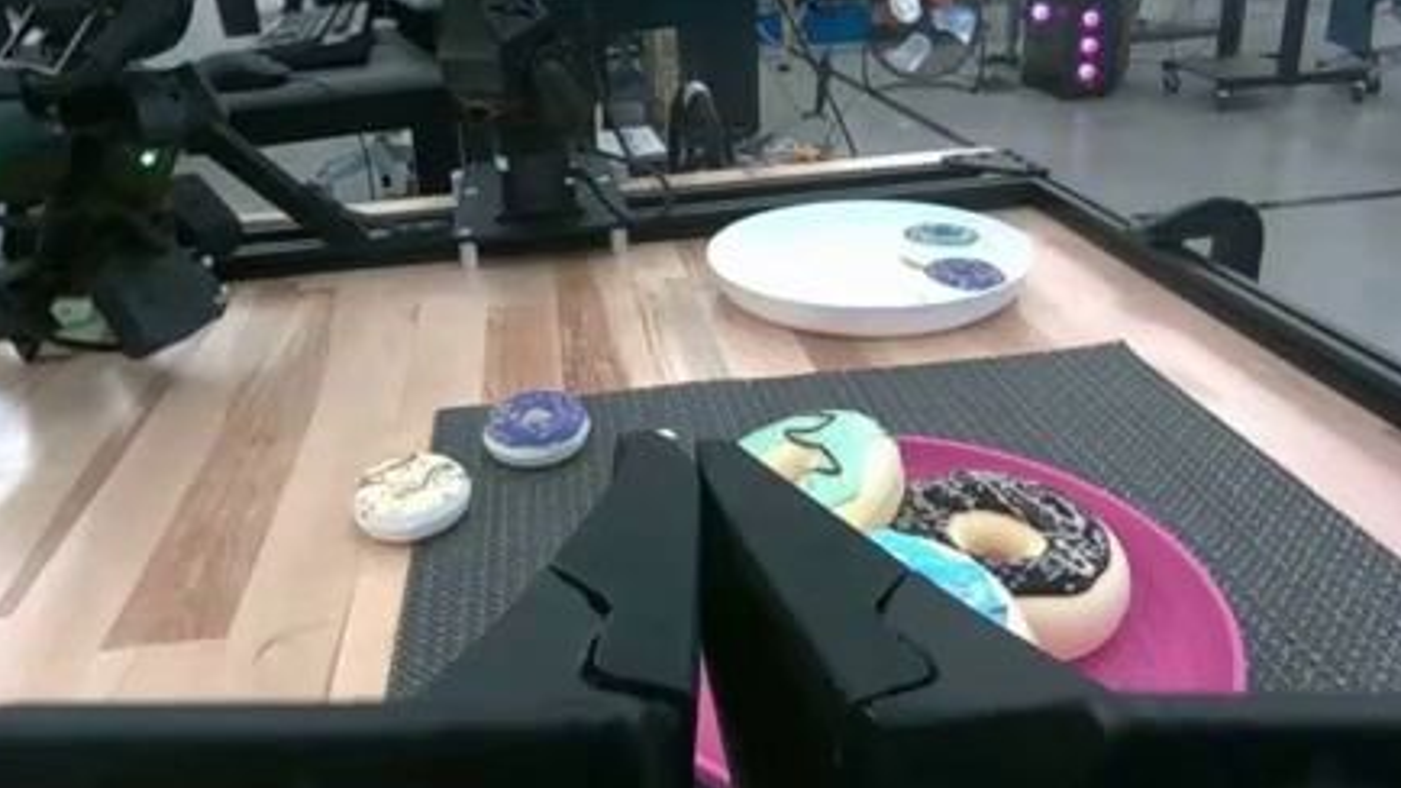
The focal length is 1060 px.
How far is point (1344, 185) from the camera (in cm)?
289.8
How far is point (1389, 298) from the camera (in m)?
2.350
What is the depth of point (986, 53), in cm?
384.7
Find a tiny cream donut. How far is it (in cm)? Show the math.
Position in the image: (411, 498)
Opposite edges: (353, 513), (469, 484)
Apparent size = √((469 - 353)² + (513 - 484)²) = 120 px
True size ≈ 4.8 cm
Depth = focal length × true size / apparent size = 1060 × 4.8 / 120 = 42.4 cm
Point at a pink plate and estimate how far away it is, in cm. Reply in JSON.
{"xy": [1173, 650], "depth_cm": 31.3}
